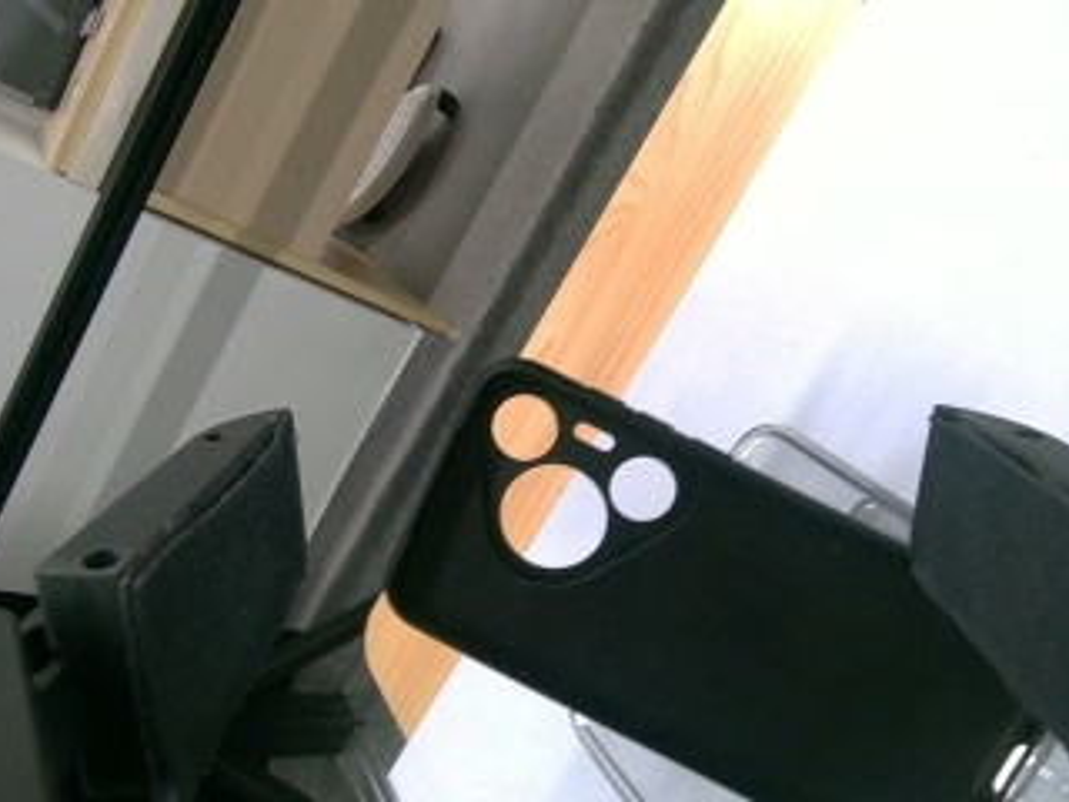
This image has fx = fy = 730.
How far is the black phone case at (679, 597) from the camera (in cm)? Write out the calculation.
Real span ≈ 16.3 cm
Opposite edges: (436, 476), (1003, 760)
Apparent span = √((1003 − 436)² + (760 − 476)²) = 634 px
Distance from the camera = focal length × real span / apparent span = 730 × 16.3 / 634 = 18.8 cm
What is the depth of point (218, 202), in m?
1.151
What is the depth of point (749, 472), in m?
0.183
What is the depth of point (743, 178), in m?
0.320
